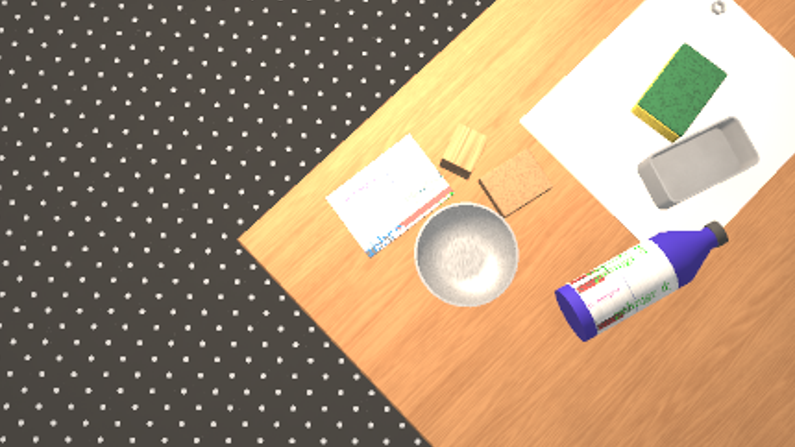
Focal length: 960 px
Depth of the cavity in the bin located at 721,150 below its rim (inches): 2.0 inches
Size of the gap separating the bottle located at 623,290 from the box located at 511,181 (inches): 4.1 inches
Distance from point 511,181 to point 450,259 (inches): 4.7 inches
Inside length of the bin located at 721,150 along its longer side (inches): 4.7 inches
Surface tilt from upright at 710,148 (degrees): 90 deg
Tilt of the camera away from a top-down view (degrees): 8 deg
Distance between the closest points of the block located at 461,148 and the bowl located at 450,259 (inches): 1.3 inches
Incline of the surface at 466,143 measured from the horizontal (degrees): 0 deg
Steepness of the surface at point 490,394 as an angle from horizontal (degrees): 0 deg
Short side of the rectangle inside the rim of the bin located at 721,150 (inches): 2.4 inches
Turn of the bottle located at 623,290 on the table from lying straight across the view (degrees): 28 deg
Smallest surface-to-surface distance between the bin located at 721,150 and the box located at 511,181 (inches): 4.4 inches
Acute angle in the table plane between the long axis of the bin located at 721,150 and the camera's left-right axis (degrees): 26 deg
